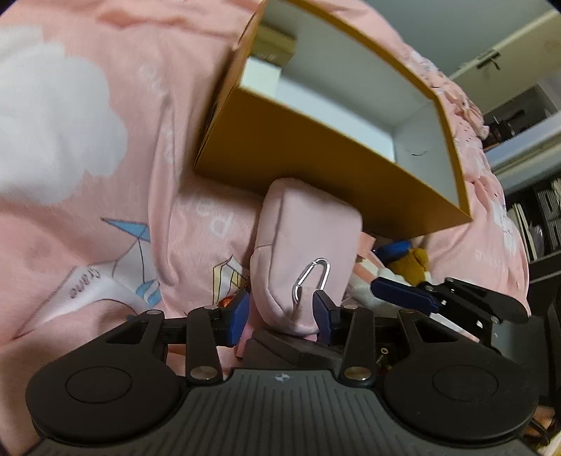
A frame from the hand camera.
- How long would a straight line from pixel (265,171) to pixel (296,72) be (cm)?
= 21.1
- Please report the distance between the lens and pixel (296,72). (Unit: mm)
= 312
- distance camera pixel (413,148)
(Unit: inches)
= 14.0
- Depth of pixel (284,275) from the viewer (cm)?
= 18.3
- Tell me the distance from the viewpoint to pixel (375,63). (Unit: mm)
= 279
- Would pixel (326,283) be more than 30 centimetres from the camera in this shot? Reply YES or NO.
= NO
